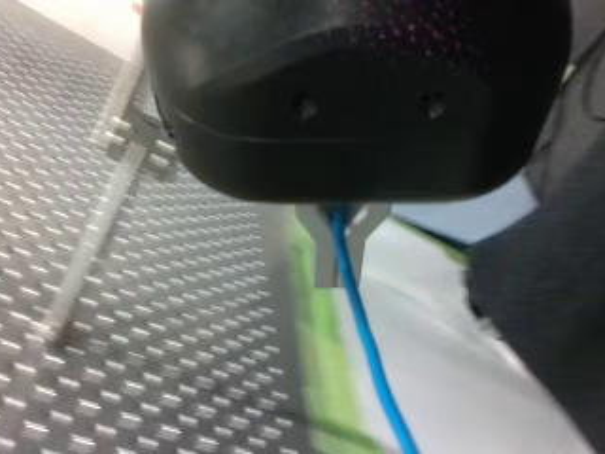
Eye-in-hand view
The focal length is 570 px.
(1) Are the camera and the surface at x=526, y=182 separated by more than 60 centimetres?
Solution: Yes.
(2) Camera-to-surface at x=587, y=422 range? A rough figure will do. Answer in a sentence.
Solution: The z-distance from the camera to the surface at x=587, y=422 is 60 centimetres.
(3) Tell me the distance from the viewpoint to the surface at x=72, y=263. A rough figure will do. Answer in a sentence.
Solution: Looking through the camera, the surface at x=72, y=263 is about 33 centimetres away.
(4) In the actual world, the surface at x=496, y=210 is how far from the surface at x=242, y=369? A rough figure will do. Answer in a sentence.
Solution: Measured in 3D, the distance from the surface at x=496, y=210 to the surface at x=242, y=369 is 73 centimetres.
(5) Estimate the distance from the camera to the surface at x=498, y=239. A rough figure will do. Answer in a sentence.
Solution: The distance from the camera to the surface at x=498, y=239 is 83 centimetres.
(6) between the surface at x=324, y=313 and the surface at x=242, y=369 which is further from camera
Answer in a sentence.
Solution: Between the surface at x=324, y=313 and the surface at x=242, y=369, the greater distance from the camera belongs to the surface at x=324, y=313.
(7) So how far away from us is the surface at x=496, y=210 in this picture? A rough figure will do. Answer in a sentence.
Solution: The surface at x=496, y=210 is at a depth of 97 centimetres.
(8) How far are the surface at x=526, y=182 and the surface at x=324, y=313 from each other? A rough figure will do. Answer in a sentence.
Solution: Measured in 3D, the distance from the surface at x=526, y=182 to the surface at x=324, y=313 is 77 centimetres.
